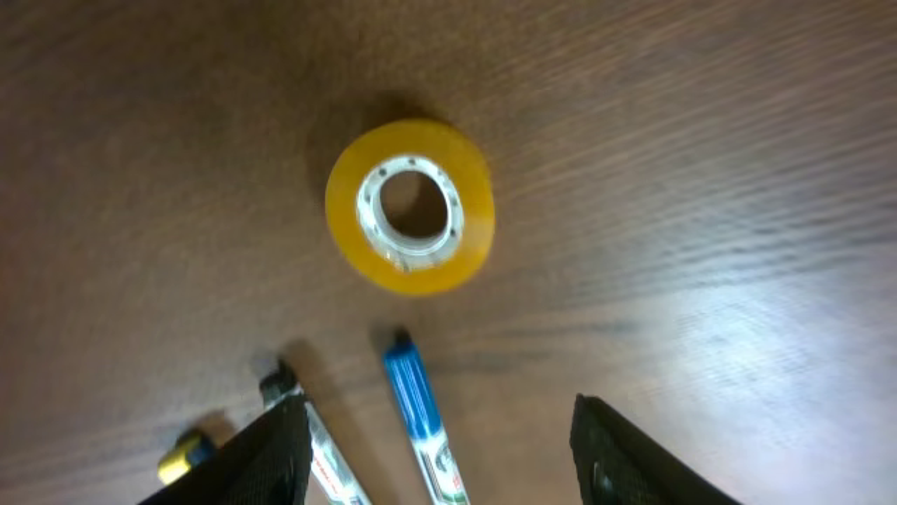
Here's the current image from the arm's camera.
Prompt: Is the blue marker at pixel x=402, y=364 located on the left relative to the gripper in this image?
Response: yes

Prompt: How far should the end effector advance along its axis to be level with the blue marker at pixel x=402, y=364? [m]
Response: 0.067 m

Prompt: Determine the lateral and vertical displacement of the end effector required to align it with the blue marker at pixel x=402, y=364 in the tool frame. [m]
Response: left by 0.016 m / down by 0.039 m

